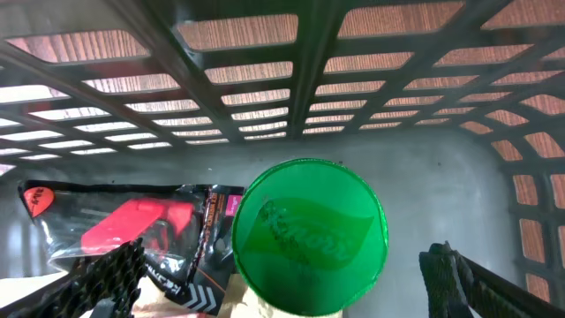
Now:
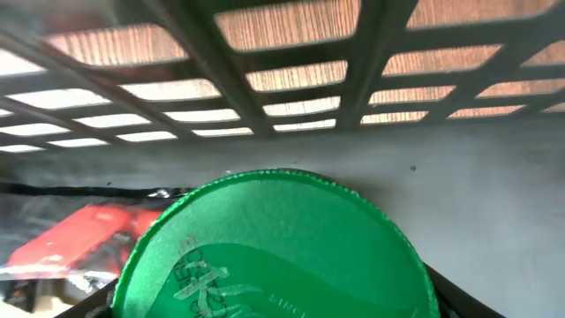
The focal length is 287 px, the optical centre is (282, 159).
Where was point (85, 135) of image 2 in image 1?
[102, 146]
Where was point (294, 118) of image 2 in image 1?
[257, 133]
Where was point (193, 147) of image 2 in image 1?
[182, 153]
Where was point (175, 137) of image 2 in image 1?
[171, 146]
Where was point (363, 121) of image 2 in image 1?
[304, 130]
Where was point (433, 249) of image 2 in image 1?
hidden
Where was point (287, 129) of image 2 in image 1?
[253, 138]
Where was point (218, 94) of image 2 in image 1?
[210, 121]
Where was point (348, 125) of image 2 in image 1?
[294, 133]
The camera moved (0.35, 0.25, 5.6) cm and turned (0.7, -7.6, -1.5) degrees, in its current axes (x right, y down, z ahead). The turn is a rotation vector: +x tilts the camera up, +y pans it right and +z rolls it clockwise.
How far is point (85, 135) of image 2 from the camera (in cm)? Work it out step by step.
Same point in image 1: (102, 146)
Lens distortion: small
With the camera's turn undone = (102, 146) rotated by (-0.7, 7.6, 1.5) degrees = (152, 146)
Parallax in x = 152 - 85 = 67 px
Pixels from centre = 152 - 282 = -130 px
Depth = (focal length * move right - pixels from centre * move ahead) / parallax = (287 * 0.35 - (-130) * 5.6) / 67 = (100.45 - (-728)) / 67 = 828.45 / 67 = 12.4 cm
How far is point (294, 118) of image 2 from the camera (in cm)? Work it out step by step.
Same point in image 1: (257, 133)
Lens distortion: small
With the camera's turn undone = (257, 133) rotated by (-0.7, 7.6, 1.5) degrees = (296, 136)
Parallax in y = 136 - 118 = 18 px
Pixels from centre = 136 - 159 = -23 px
Depth = (focal length * move down - pixels from centre * move ahead) / parallax = (287 * 0.25 - (-23) * 5.6) / 18 = (71.75 - (-128.8)) / 18 = 200.55 / 18 = 11.1 cm
